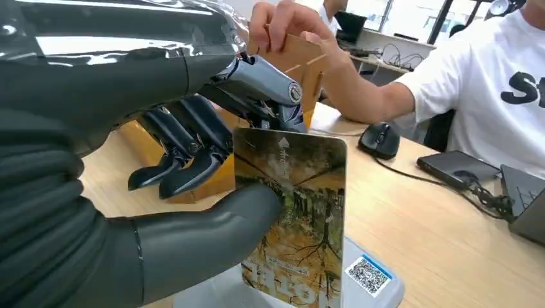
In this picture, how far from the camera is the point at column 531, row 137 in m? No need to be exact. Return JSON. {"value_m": 0.52}
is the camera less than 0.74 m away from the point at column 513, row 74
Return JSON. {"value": true}
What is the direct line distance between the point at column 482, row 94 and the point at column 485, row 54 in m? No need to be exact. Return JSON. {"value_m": 0.08}
